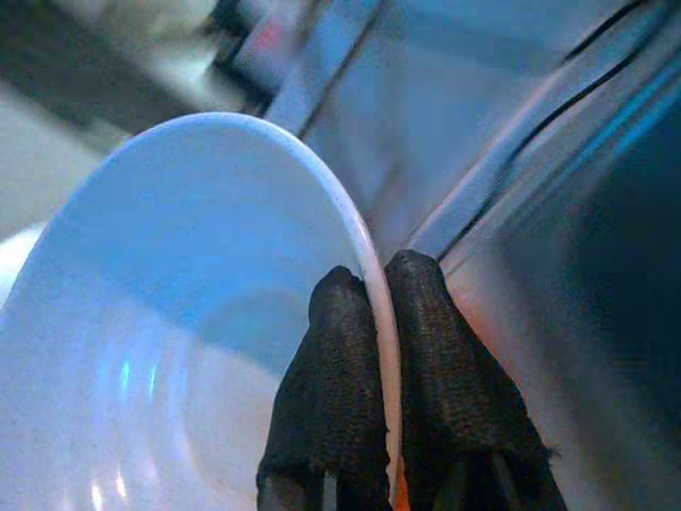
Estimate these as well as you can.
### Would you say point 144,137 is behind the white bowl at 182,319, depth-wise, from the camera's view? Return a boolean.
false

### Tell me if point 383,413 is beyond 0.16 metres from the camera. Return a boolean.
false

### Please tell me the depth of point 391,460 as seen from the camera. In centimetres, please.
6.4 centimetres

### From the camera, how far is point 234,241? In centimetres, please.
14.9 centimetres

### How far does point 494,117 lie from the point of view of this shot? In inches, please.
15.9 inches

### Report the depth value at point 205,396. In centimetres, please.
15.7 centimetres

